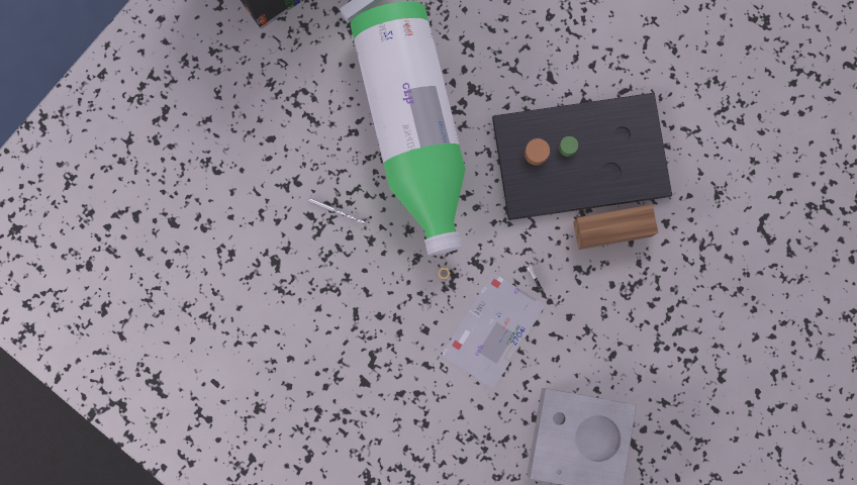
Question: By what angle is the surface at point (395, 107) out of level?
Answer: 23°

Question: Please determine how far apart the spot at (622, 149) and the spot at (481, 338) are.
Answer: 0.21 meters

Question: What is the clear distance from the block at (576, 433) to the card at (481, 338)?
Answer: 0.04 meters

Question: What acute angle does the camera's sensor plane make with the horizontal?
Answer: 7°

